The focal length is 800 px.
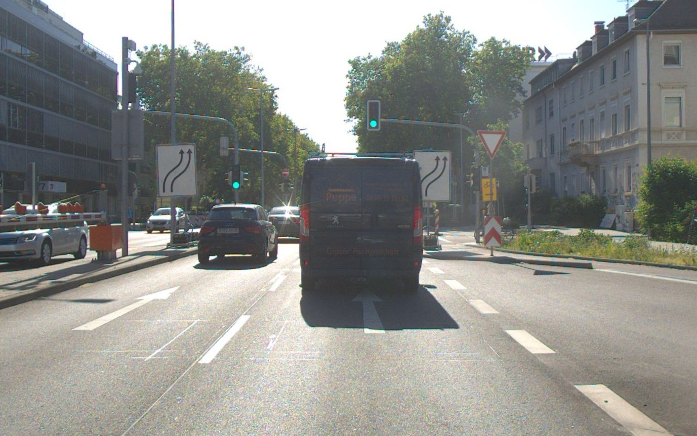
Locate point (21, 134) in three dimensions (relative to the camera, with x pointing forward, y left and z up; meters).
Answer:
(64.54, 26.17, 6.37)

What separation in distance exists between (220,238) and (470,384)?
13.0 m

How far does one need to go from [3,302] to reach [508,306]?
715 cm

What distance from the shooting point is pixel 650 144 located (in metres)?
47.7

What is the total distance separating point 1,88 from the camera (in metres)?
60.8

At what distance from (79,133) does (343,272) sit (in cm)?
7002

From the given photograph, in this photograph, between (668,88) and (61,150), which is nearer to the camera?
(668,88)

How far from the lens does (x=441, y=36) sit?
260 ft

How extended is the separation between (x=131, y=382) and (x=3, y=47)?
6119 cm

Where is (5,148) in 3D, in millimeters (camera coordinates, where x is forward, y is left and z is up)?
(61049, 25945, 5031)

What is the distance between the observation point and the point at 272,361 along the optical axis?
764cm

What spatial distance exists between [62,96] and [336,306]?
220 ft

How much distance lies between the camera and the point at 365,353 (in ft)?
26.4

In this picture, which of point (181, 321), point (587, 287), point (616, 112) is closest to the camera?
point (181, 321)

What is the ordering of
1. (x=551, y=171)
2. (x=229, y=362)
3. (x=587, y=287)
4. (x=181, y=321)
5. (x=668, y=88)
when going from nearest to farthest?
(x=229, y=362), (x=181, y=321), (x=587, y=287), (x=668, y=88), (x=551, y=171)

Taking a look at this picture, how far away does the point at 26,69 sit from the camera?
65.1 meters

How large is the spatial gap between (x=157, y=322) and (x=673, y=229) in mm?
24640

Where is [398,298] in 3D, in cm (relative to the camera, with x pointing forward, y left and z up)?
(1269, -79, -122)

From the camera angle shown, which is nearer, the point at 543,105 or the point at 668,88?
the point at 668,88

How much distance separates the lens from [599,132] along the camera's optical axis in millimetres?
55648

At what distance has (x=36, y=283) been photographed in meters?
13.6

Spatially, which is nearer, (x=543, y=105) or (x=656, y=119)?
(x=656, y=119)

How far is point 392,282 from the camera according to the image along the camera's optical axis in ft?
44.5
